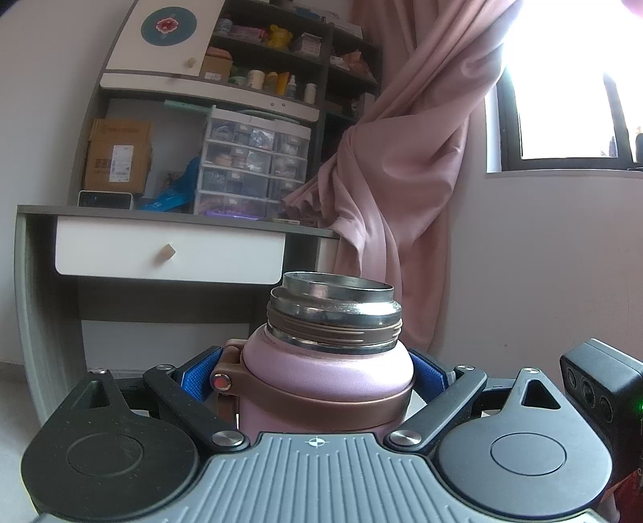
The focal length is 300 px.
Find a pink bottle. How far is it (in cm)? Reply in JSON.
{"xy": [326, 365], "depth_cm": 9.6}
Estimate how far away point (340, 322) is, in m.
0.100
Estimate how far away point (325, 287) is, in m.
0.105
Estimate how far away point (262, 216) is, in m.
1.009
